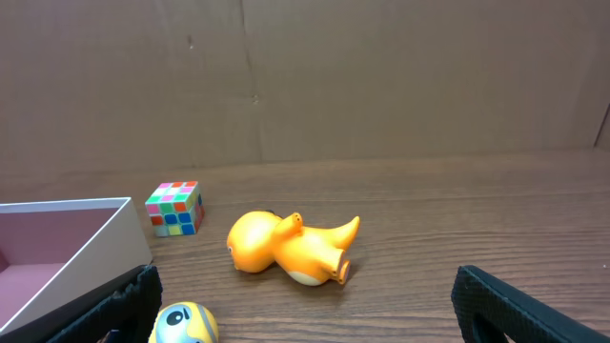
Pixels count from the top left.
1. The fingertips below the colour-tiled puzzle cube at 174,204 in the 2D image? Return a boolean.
True
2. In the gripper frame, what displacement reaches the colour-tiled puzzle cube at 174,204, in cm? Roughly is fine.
17 left / 14 down / 28 forward
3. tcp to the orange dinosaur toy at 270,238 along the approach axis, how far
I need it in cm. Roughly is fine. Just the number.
20
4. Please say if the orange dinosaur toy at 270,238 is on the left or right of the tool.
left
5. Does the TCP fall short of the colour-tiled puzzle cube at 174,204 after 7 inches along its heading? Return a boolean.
True
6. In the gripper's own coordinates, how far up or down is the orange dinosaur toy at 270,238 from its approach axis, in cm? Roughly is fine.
13 down
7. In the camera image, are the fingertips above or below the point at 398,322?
Above
